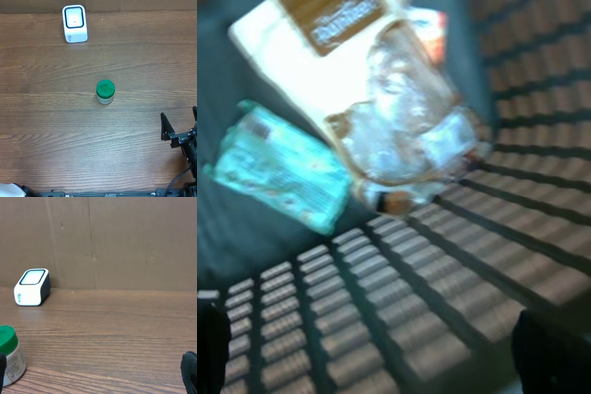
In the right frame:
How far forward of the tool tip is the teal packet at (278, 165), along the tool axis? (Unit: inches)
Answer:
8.7 in
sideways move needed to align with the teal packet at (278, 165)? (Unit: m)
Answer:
left by 0.077 m
